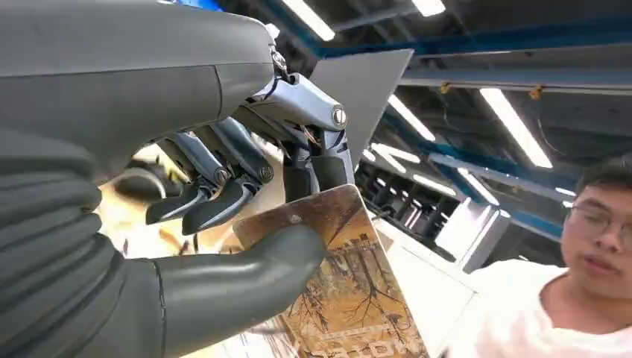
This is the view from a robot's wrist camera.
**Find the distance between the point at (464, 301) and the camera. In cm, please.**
around 49.6 centimetres

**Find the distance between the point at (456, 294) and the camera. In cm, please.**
around 48.7 centimetres

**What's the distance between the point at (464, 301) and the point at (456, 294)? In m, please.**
around 0.024 metres

